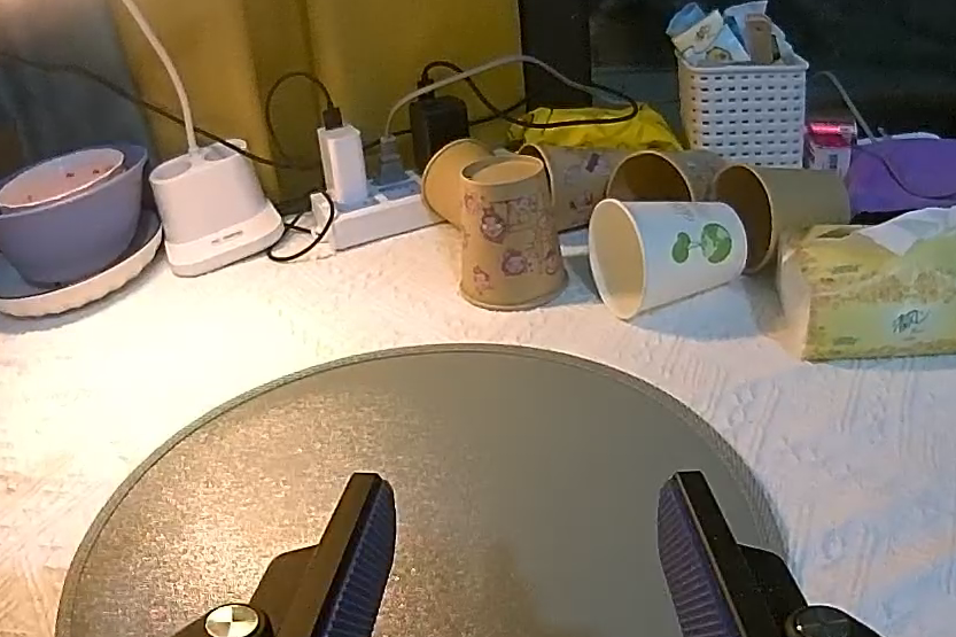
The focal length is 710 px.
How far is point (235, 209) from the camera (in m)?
0.569
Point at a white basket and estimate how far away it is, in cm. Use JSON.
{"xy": [743, 105], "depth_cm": 53.2}
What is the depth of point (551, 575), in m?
0.268
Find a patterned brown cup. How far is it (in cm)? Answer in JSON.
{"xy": [510, 237], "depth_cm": 43.6}
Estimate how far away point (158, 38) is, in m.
0.498
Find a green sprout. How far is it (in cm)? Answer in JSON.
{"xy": [670, 254], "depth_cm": 40.3}
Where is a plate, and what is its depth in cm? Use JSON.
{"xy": [76, 297], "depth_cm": 47.1}
